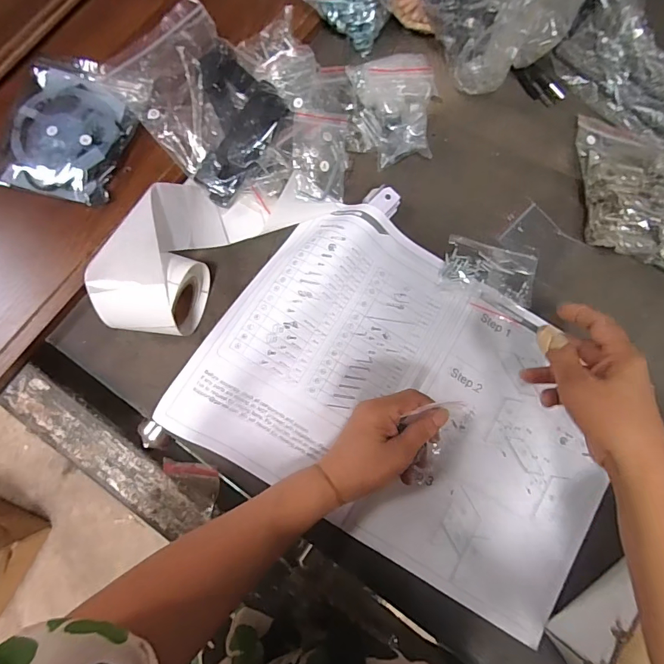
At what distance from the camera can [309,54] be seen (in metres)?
0.44

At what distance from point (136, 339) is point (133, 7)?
365 millimetres

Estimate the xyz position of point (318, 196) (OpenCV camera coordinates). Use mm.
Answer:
(-14, -142, 437)

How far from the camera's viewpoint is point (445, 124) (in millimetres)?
472

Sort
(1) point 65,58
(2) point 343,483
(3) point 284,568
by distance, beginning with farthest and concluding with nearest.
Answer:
(1) point 65,58 → (3) point 284,568 → (2) point 343,483

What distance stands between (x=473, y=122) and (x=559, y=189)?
0.12 m

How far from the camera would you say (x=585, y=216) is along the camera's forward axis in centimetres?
45.8

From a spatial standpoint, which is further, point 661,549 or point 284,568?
point 284,568

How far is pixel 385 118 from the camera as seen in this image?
1.452ft

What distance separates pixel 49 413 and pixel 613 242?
582 millimetres

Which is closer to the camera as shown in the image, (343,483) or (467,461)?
(343,483)

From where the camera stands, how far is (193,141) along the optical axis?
419mm

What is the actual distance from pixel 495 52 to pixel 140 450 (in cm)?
52.8

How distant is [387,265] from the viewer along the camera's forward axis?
0.44 metres

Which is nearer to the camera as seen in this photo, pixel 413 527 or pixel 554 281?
pixel 413 527

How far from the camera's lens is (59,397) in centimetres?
40.5

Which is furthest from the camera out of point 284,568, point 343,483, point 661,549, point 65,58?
point 65,58

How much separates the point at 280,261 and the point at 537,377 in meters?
0.26

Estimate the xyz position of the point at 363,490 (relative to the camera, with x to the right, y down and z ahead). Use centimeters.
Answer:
(2.6, 13.0, 34.3)

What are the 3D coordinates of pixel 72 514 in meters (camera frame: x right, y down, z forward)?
(-0.757, 0.531, 1.221)

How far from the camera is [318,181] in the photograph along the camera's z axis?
1.428 feet

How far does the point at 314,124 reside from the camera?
16.82 inches

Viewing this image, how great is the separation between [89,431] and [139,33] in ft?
1.38
